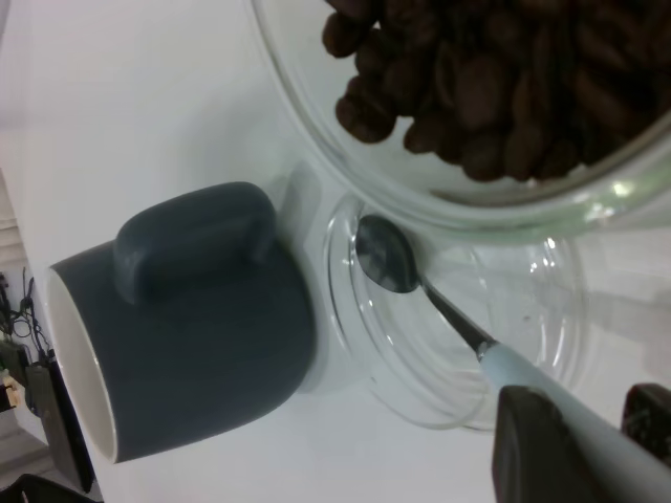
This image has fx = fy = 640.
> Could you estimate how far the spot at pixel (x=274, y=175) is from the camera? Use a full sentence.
Looking through the camera, the spot at pixel (x=274, y=175) is about 0.269m away.
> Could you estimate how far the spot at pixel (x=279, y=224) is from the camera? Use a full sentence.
Looking through the camera, the spot at pixel (x=279, y=224) is about 0.276m away.
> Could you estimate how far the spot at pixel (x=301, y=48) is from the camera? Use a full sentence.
Looking through the camera, the spot at pixel (x=301, y=48) is about 0.231m away.
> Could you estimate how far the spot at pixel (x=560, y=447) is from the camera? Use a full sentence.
Looking through the camera, the spot at pixel (x=560, y=447) is about 0.098m away.
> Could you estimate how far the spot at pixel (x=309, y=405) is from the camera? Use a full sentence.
Looking through the camera, the spot at pixel (x=309, y=405) is about 0.297m away.
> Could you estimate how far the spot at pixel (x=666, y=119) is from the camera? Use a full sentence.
Looking through the camera, the spot at pixel (x=666, y=119) is about 0.067m away.
